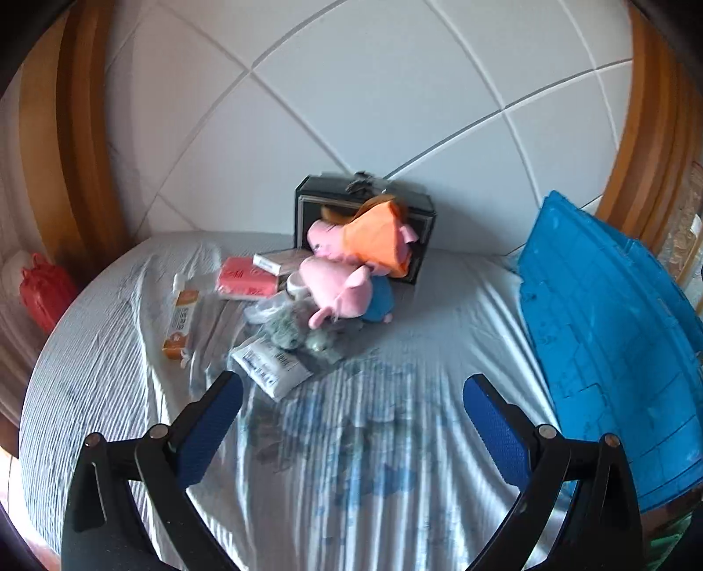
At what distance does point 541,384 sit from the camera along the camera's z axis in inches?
15.64

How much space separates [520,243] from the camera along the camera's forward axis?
0.700 meters

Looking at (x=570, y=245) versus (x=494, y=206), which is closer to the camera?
(x=570, y=245)

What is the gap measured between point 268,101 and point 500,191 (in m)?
0.609

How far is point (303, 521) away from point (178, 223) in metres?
0.771

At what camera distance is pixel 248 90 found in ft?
1.443

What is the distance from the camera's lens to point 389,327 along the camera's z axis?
47.3cm

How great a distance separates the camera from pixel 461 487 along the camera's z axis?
10.62 inches

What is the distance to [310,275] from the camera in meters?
0.398

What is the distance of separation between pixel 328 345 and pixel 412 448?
0.645ft

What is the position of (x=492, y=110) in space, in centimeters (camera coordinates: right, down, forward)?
(33.4, -42.6, 46.0)

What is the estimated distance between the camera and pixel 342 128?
0.513m

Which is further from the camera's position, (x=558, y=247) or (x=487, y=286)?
(x=487, y=286)

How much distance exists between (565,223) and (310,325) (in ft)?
1.564

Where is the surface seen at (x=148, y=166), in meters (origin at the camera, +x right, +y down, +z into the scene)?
(-0.550, -0.347, 0.529)

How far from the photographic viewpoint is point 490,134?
50.1 centimetres

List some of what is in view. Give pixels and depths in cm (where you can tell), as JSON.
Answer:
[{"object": "white pouch", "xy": [273, 367], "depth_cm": 36.9}, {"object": "orange-and-white packet", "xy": [180, 323], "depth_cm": 39.3}, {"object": "red bag", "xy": [44, 292]}, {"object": "pink packet", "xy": [246, 279], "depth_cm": 46.6}, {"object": "blue bin", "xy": [615, 330]}, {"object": "orange dress", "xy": [374, 240], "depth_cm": 43.8}]

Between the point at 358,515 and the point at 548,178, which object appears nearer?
the point at 358,515
